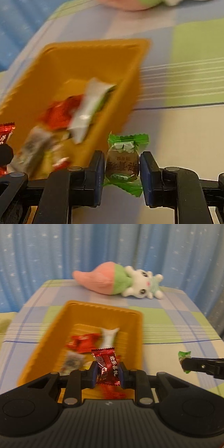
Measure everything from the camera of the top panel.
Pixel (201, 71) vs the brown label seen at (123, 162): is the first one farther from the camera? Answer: Yes
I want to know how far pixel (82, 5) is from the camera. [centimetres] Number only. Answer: 67.9
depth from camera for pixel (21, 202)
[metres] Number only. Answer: 0.083
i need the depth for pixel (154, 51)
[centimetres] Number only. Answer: 40.6
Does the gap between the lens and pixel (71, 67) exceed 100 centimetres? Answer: No
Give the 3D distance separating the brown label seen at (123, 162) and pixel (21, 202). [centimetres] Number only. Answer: 7.2
